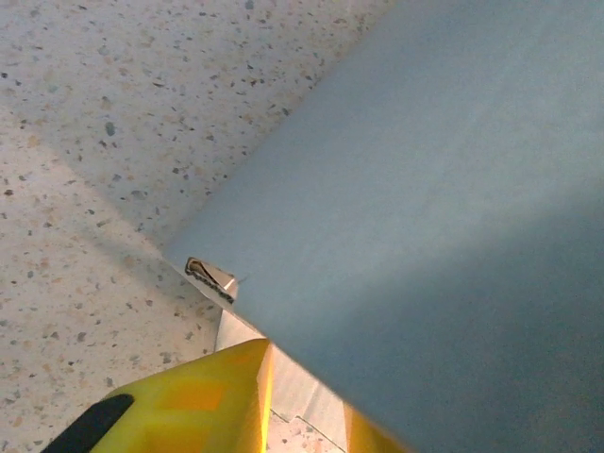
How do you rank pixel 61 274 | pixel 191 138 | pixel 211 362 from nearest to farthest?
pixel 211 362 → pixel 61 274 → pixel 191 138

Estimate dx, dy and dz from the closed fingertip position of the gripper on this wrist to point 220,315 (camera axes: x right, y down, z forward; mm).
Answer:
(-32, 0, 46)

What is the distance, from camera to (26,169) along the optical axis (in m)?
0.13

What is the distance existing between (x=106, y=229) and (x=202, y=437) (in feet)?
0.33

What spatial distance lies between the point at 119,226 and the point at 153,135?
3.9 cm

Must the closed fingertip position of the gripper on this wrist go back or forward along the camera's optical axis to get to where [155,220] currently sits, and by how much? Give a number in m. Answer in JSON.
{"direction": "forward", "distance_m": 0.047}

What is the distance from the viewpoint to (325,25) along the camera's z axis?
17.6 centimetres

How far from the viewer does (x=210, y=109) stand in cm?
15.4

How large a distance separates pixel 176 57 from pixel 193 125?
0.104 ft

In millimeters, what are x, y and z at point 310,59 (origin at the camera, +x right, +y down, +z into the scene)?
(4, -77, 170)

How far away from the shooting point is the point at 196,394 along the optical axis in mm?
72

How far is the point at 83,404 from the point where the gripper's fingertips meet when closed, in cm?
8.5

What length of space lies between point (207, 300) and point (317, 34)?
0.13 metres

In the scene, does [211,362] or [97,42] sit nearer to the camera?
[211,362]

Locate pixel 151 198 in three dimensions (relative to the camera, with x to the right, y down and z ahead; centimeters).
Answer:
(-5.8, -1.1, 14.1)

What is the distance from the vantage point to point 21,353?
0.398 feet

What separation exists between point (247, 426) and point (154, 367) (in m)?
0.08

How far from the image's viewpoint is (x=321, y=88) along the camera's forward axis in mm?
160

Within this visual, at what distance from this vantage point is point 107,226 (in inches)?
5.33

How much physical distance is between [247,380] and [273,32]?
0.15 meters

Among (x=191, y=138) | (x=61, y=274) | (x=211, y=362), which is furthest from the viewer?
(x=191, y=138)

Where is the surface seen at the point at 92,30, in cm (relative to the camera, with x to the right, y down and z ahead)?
(-8.5, -7.9, 14.8)

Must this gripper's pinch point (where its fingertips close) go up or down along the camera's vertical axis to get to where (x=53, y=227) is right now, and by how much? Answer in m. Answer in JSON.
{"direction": "up", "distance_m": 0.034}

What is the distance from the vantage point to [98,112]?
142 millimetres

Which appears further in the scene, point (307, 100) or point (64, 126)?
point (307, 100)

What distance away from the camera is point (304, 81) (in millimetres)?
167
